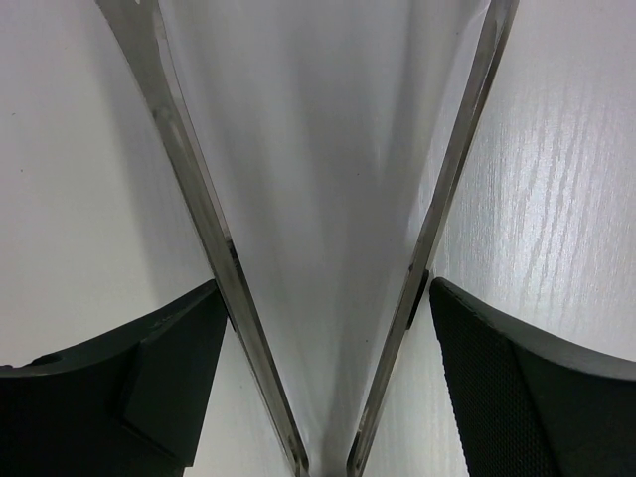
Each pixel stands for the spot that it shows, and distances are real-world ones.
Q: distance between point (89, 219) and point (423, 218)?
5.0 inches
Q: distance between point (542, 72) and point (574, 245)?
2.5 inches
Q: distance between point (619, 48) and point (140, 156)?
6.3 inches
What distance separates point (619, 48) from the camera?
4.6 inches
the depth at point (423, 218)?
5.5 inches
I'd like the distance from the camera to point (387, 406).
6.7 inches
What's the depth of point (542, 72) in this frame?
4.8 inches
